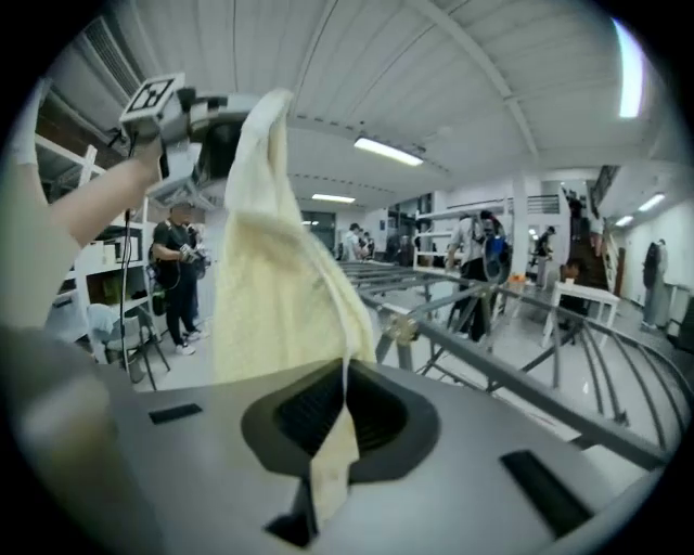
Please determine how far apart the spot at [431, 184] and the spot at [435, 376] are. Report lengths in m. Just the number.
4.28
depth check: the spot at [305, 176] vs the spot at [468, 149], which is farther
spot at [305, 176]
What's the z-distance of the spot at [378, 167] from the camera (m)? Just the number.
3.19
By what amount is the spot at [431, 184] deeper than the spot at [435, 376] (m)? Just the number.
2.42
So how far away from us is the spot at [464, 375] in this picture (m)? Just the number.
1.13
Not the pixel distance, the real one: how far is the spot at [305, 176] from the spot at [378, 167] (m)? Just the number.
1.78
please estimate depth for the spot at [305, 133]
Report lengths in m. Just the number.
2.01
